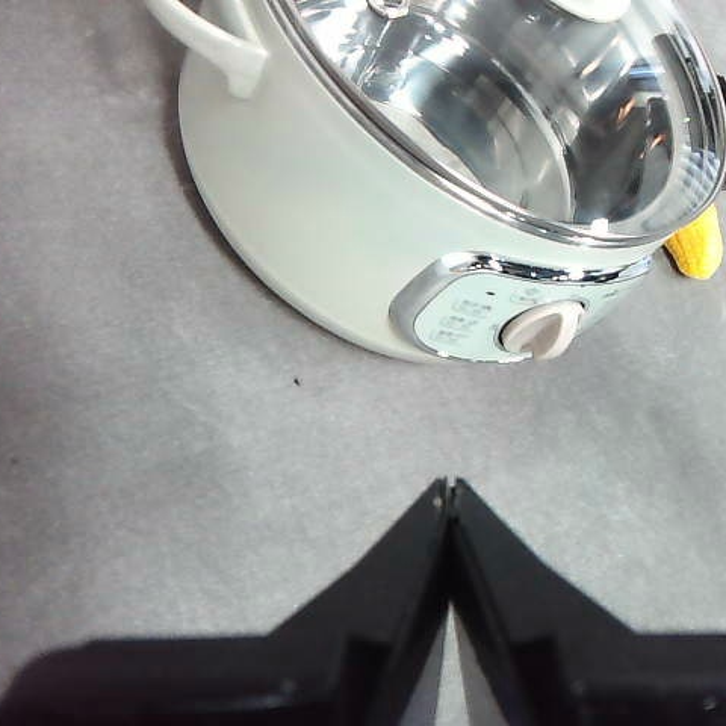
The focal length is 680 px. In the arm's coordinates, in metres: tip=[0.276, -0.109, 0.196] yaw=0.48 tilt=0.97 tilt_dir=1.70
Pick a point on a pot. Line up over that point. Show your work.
Pot: pixel (452, 177)
Going straight down, the gripper lands at: (241, 643)
Error right in the image ≈ 0.023 m
Error up in the image ≈ 0.137 m
Image right, in the arm's axes = (cos(yaw), sin(yaw)) = (cos(0.48), sin(0.48)) = (0.887, 0.462)
Image up, in the arm's axes = (-sin(yaw), cos(yaw)) = (-0.462, 0.887)
Move = error right * image right + error up * image up = 0.023 * (0.887, 0.462) + 0.137 * (-0.462, 0.887) = (-0.043, 0.132) m
New position = tip + move = (0.276, -0.109) + (-0.043, 0.132) = (0.233, 0.023) m
Length of the move = sqrt((-0.043)^2 + 0.132^2) = 0.139 m
Lined up before moving (within 0.02 m)? 0.139 >= 0.02, so no
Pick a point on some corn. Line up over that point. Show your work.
Corn: pixel (694, 245)
Going straight down, the gripper lands at: (241, 643)
Error right in the image ≈ 0.282 m
Error up in the image ≈ 0.289 m
Image right, in the arm's axes = (cos(yaw), sin(yaw)) = (cos(0.48), sin(0.48)) = (0.887, 0.462)
Image up, in the arm's axes = (-sin(yaw), cos(yaw)) = (-0.462, 0.887)
Move = error right * image right + error up * image up = 0.282 * (0.887, 0.462) + 0.289 * (-0.462, 0.887) = (0.117, 0.387) m
New position = tip + move = (0.276, -0.109) + (0.117, 0.387) = (0.393, 0.278) m
Length of the move = sqrt(0.117^2 + 0.387^2) = 0.404 m
Lined up before moving (within 0.02 m)? 0.404 >= 0.02, so no
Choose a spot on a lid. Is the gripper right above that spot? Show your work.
Lid: pixel (569, 117)
Going straight down, the gripper lands at: (241, 643)
Error right in the image ≈ 0.130 m
Error up in the image ≈ 0.287 m
Image right, in the arm's axes = (cos(yaw), sin(yaw)) = (cos(0.48), sin(0.48)) = (0.887, 0.462)
Image up, in the arm's axes = (-sin(yaw), cos(yaw)) = (-0.462, 0.887)
Move = error right * image right + error up * image up = 0.130 * (0.887, 0.462) + 0.287 * (-0.462, 0.887) = (-0.017, 0.315) m
New position = tip + move = (0.276, -0.109) + (-0.017, 0.315) = (0.259, 0.206) m
Length of the move = sqrt((-0.017)^2 + 0.315^2) = 0.315 m
Lined up (within 0.02 m)? 0.315 >= 0.02, so no
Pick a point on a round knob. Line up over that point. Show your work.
Round knob: pixel (543, 331)
Going straight down, the gripper lands at: (241, 643)
Error right in the image ≈ 0.094 m
Error up in the image ≈ 0.121 m
Image right, in the arm's axes = (cos(yaw), sin(yaw)) = (cos(0.48), sin(0.48)) = (0.887, 0.462)
Image up, in the arm's axes = (-sin(yaw), cos(yaw)) = (-0.462, 0.887)
Move = error right * image right + error up * image up = 0.094 * (0.887, 0.462) + 0.121 * (-0.462, 0.887) = (0.027, 0.151) m
New position = tip + move = (0.276, -0.109) + (0.027, 0.151) = (0.303, 0.042) m
Length of the move = sqrt(0.027^2 + 0.151^2) = 0.153 m
Lined up before moving (within 0.02 m)? 0.153 >= 0.02, so no
